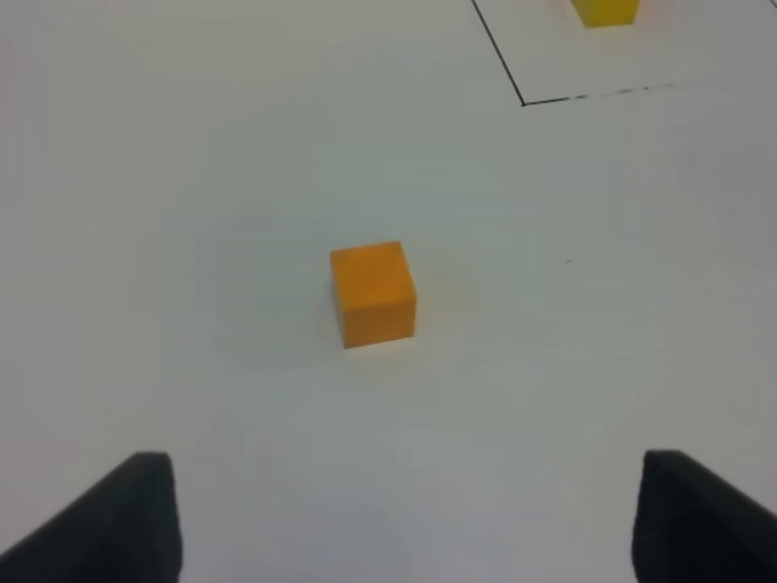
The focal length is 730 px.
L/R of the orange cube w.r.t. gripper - Left
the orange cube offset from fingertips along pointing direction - 0.257 meters
